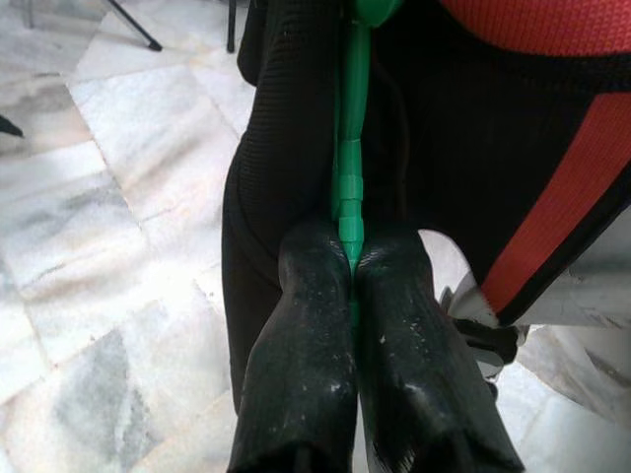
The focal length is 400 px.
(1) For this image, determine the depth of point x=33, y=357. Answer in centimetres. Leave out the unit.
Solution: 74.8
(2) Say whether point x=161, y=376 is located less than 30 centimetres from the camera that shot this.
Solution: Nope.
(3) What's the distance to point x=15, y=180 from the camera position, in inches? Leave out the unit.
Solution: 36.5
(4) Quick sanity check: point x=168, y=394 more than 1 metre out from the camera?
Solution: Nope.
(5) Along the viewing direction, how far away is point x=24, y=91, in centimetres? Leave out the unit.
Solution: 106.2
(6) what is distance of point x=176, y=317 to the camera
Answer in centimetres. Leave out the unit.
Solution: 79.8
